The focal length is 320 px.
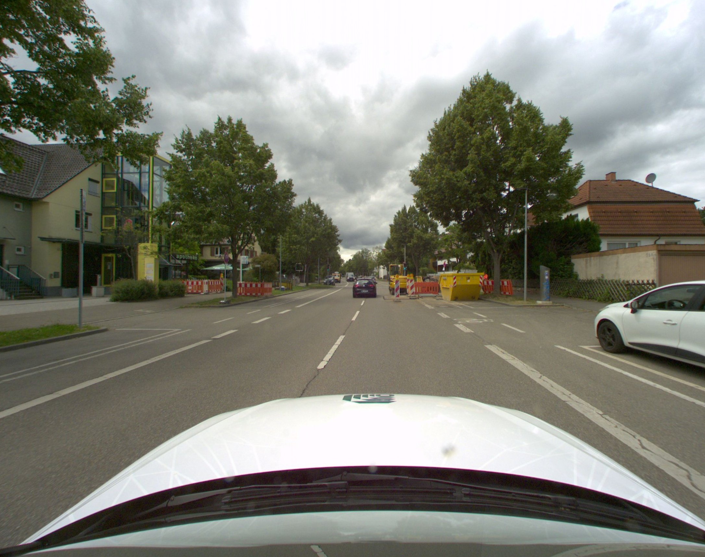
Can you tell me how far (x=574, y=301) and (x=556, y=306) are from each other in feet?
5.84

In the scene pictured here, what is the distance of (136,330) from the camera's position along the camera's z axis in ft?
33.1

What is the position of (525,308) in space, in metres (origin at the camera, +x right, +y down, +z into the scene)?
(7.78, 1.31, 13.81)

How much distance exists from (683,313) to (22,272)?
3029 cm

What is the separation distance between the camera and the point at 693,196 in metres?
23.3

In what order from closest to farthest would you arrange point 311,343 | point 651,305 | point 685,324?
point 685,324 → point 651,305 → point 311,343

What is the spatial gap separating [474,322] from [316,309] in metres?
7.57

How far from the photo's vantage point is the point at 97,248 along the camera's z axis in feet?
79.3

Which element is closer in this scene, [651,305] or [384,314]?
[651,305]

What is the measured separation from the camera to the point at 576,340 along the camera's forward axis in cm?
708

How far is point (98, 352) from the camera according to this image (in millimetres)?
7178

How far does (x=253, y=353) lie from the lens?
259 inches

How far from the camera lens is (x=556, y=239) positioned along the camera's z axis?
62.4 feet

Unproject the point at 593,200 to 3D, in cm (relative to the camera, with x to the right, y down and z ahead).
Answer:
(1868, -595, 2358)

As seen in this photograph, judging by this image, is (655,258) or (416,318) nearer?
(416,318)

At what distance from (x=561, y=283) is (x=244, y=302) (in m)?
19.0

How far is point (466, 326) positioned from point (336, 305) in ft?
29.8

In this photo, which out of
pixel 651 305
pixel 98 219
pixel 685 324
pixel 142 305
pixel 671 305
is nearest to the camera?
pixel 685 324

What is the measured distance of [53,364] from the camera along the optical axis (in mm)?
6109

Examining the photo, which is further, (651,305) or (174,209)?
(174,209)

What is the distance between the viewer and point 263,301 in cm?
2084

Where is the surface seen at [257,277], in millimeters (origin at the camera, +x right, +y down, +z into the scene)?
(-12043, -192, 40899)

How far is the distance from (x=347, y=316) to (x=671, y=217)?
27.3m
